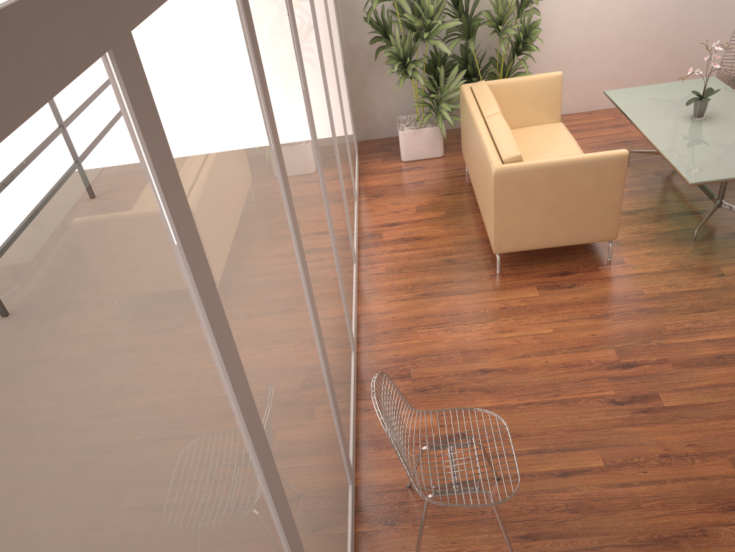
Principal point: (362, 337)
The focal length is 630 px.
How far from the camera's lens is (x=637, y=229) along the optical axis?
476cm

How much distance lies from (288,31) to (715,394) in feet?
9.21

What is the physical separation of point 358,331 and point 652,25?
179 inches

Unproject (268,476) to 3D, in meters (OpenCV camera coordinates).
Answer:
(-0.23, 0.33, 1.51)

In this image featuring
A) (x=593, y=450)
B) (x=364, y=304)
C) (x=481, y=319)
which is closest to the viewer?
(x=593, y=450)

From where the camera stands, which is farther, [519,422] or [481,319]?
[481,319]

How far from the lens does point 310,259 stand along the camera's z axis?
8.44 feet

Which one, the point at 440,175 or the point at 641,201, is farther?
the point at 440,175

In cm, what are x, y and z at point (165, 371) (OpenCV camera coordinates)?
(-31, 5, 98)

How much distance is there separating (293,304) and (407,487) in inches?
57.4

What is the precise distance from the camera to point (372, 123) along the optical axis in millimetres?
6759

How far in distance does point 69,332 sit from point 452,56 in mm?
6113

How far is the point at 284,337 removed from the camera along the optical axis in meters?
1.91

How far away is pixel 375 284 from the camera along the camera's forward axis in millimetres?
4663

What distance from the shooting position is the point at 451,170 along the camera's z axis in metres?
5.99

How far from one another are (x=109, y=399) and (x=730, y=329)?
153 inches

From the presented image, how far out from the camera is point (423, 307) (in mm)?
4355

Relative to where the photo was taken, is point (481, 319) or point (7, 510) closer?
point (7, 510)

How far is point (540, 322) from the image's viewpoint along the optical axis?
4.06 meters

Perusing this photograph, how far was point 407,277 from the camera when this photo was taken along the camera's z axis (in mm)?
4678

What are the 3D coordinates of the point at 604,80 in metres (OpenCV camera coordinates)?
(2.47, -2.63, 6.48)

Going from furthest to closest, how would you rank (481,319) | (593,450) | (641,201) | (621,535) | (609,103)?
(609,103)
(641,201)
(481,319)
(593,450)
(621,535)

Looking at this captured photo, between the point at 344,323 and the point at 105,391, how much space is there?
9.13 feet
